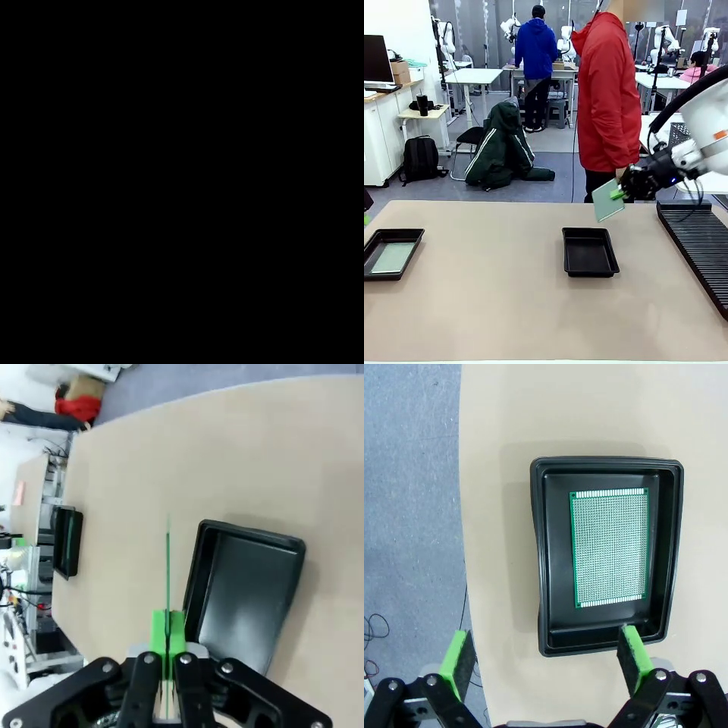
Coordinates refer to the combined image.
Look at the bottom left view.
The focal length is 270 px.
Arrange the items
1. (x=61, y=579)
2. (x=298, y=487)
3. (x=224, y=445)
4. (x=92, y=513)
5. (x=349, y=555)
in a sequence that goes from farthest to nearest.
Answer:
1. (x=61, y=579)
2. (x=92, y=513)
3. (x=224, y=445)
4. (x=298, y=487)
5. (x=349, y=555)

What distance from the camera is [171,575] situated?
0.414 m

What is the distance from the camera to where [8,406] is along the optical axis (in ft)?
6.731

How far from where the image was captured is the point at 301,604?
267 millimetres

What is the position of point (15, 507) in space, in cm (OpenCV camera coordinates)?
(-150.3, -36.7, 211.9)

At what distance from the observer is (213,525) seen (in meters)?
0.325

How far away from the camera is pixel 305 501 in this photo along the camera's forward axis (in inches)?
10.73

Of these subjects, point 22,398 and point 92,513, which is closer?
point 92,513

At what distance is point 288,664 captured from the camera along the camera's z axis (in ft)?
0.879

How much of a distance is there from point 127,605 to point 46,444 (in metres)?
3.164

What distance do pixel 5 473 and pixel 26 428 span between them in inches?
23.80

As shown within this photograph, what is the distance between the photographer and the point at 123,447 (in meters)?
0.541

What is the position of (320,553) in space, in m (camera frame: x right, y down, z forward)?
(0.144, 0.007, 0.257)

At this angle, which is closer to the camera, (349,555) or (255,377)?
(349,555)

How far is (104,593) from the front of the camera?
0.562m

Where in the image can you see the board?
(168, 569)

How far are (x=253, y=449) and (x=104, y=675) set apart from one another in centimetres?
31.2

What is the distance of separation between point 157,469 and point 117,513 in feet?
0.449
